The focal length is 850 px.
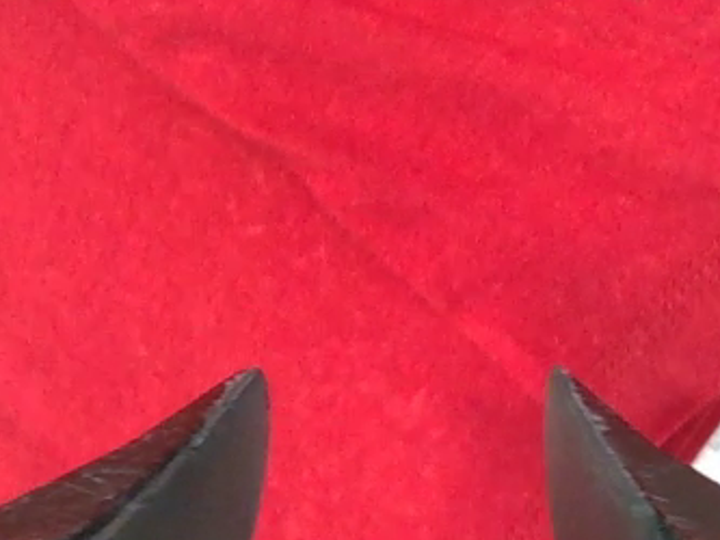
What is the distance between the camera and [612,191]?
20.2 cm

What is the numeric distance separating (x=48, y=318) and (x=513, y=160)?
0.14 metres

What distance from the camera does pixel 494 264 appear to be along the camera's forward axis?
0.21 meters

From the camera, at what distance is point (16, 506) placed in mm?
92

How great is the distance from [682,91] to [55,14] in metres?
0.17

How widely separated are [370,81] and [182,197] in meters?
0.06

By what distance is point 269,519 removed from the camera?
23.9cm

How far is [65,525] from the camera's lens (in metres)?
0.08

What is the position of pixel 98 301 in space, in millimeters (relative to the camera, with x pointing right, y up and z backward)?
(-72, -9, -244)

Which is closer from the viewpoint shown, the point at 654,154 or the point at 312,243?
the point at 654,154

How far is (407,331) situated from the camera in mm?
223

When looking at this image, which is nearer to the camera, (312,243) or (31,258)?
(312,243)

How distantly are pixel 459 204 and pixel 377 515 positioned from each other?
0.289ft

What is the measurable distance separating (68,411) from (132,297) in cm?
4.0

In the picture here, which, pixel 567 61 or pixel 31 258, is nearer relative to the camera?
pixel 567 61

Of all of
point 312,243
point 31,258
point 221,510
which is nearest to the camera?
point 221,510

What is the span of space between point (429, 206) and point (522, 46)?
4.5 cm

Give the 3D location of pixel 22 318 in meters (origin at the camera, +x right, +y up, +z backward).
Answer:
(-0.096, -0.014, -0.251)

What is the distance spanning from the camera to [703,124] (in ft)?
0.64

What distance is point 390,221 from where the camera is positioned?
216mm

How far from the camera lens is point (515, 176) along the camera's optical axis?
207 millimetres

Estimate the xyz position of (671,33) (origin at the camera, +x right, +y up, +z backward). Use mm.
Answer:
(73, 55, -195)

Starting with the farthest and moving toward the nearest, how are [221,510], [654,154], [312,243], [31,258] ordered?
[31,258], [312,243], [654,154], [221,510]
